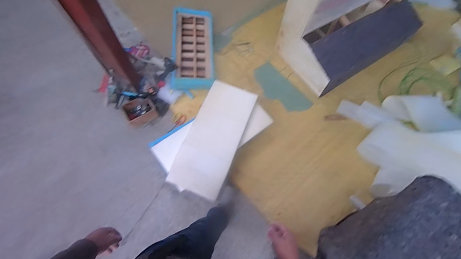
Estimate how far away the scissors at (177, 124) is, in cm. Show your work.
Edge pixels: (183, 114), (168, 133)
Physical size across the line of sight ~ 18.9 cm
Size in the image = sqrt((183 - 168)**2 + (133 - 114)**2) = 24 px
Focal length ~ 220 px
Depth = focal length * physical size / size in the image = 220 * 18.9 / 24 = 173.2 cm
